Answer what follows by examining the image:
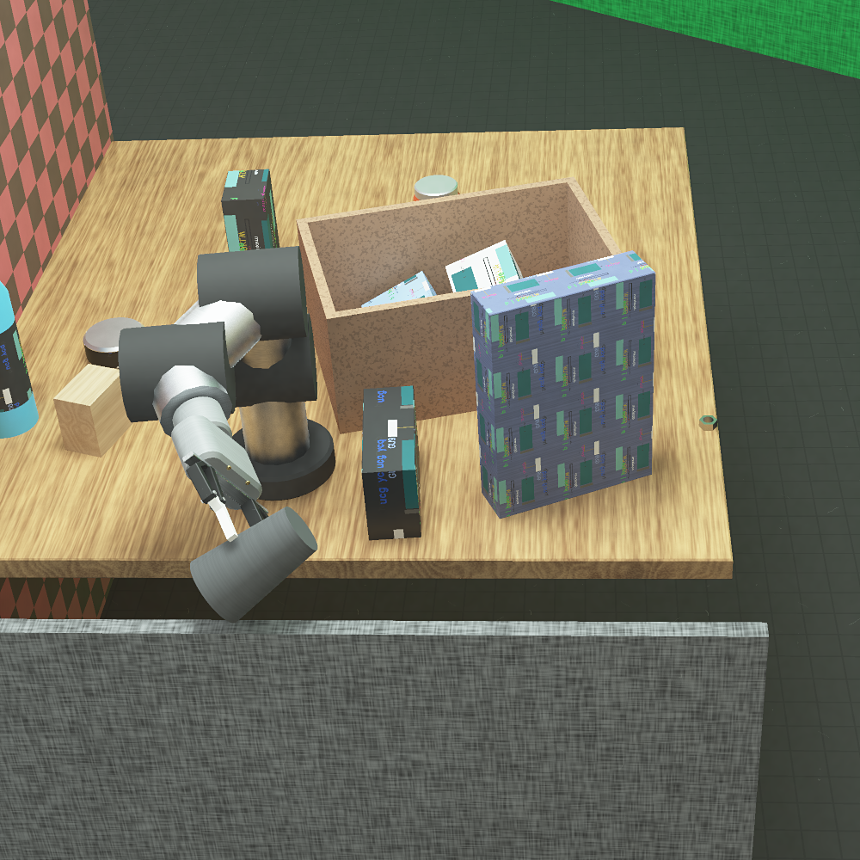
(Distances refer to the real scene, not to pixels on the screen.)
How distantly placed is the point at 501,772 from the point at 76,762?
446 millimetres

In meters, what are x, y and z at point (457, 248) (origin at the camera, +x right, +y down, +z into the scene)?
(0.038, -0.247, 2.237)

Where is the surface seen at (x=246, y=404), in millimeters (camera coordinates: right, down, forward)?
(-213, -29, 1913)

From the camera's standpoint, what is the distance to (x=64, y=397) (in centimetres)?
203.0

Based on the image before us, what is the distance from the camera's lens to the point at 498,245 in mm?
2186

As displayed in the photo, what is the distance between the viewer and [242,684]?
64.67 inches

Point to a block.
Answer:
(92,411)

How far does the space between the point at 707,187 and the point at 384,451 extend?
2.15 m

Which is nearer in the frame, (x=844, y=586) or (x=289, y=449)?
(x=289, y=449)

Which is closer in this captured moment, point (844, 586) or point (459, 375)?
point (459, 375)

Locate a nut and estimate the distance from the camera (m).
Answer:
[708, 422], 2.036 m

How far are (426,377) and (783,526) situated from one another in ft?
3.26

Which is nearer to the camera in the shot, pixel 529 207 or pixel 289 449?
pixel 289 449

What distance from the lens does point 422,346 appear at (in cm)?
201.8

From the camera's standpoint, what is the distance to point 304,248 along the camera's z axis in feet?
6.94

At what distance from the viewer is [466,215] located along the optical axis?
221.1 centimetres

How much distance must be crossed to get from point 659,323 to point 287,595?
2.804 ft

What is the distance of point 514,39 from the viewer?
458.3cm

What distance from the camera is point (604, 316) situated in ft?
5.92
